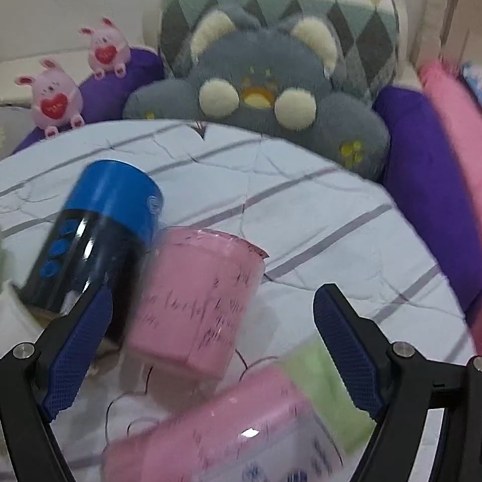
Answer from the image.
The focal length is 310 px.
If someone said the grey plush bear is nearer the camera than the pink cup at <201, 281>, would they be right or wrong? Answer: wrong
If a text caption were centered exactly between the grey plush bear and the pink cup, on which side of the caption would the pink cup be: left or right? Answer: left
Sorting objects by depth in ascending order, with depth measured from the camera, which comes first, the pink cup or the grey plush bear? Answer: the pink cup
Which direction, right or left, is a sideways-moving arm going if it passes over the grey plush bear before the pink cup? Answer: left
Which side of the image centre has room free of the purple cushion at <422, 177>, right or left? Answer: left
